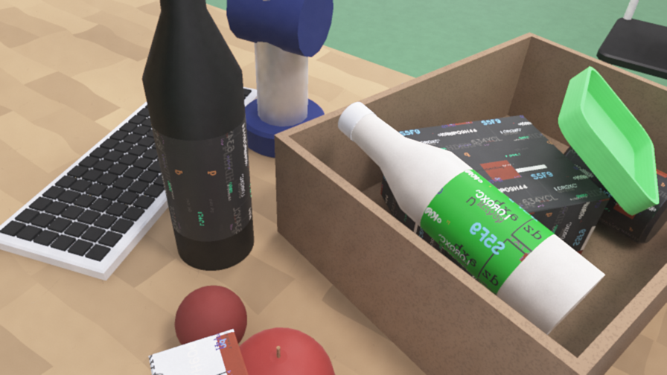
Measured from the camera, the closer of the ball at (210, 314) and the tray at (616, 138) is the ball.
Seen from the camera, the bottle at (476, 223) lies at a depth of 0.36 m.
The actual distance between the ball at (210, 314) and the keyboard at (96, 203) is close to 0.22 m.
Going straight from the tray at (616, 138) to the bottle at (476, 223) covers 0.27 m.
